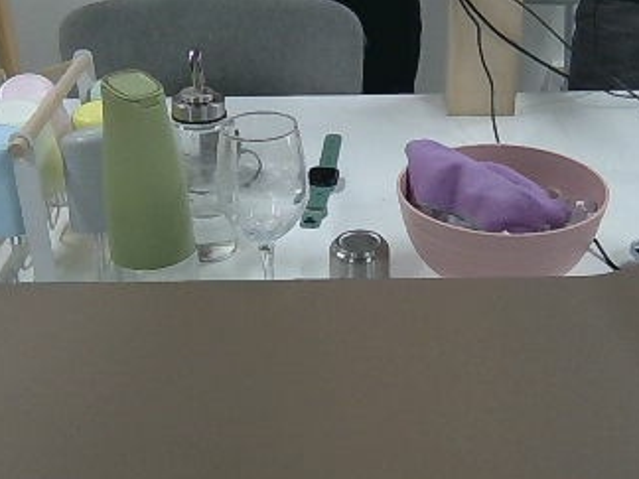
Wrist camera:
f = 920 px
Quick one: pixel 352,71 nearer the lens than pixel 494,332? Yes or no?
no
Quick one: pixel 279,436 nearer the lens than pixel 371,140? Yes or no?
yes
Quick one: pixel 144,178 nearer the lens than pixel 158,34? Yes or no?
yes
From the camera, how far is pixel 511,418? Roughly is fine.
55 centimetres.
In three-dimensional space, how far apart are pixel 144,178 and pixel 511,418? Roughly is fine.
That's roughly 34 centimetres.
